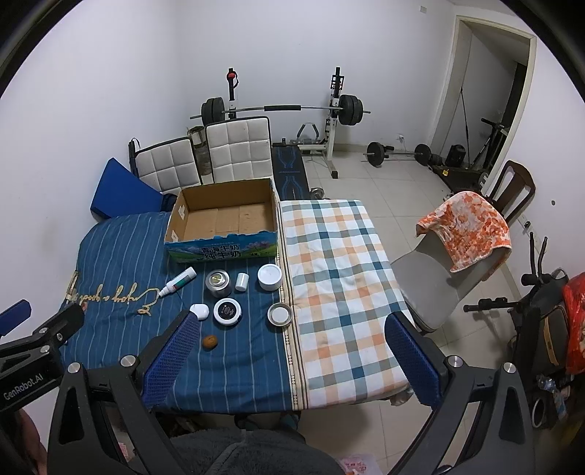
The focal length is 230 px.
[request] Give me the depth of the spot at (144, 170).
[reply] about 104.5 cm
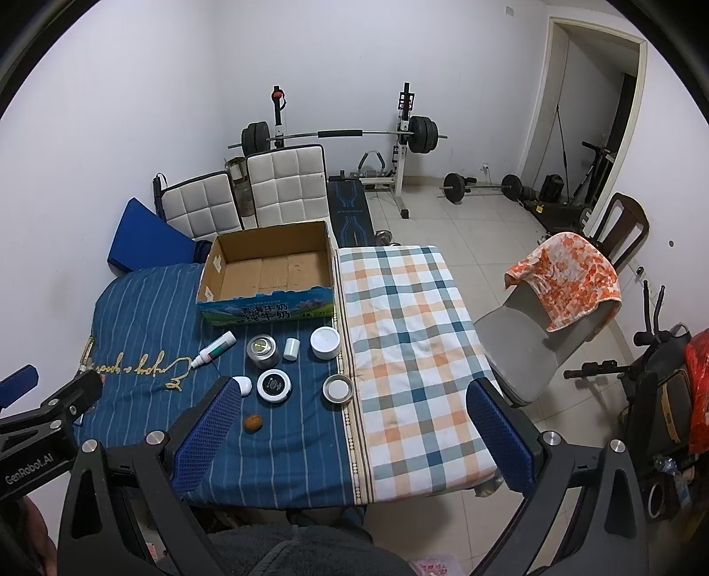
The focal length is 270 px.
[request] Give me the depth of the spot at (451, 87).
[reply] about 171.7 cm
